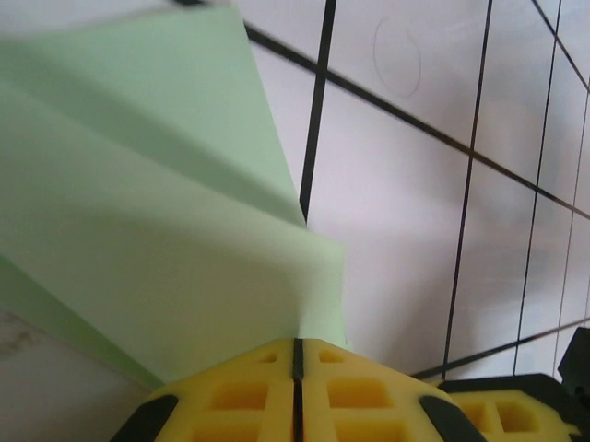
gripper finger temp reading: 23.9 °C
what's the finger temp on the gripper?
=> 23.9 °C
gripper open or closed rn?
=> The gripper is closed, with its two fingers meeting in the middle.
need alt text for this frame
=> Wrist camera view of a light green folded sheet on a white, dark-lined tiled surface.
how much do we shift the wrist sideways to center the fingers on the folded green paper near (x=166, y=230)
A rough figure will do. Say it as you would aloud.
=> left by three centimetres
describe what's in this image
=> A pale green folded sheet that looks like paper lies on a white surface with a grid of dark lines, with yellow gripper fingers at the bottom edge.
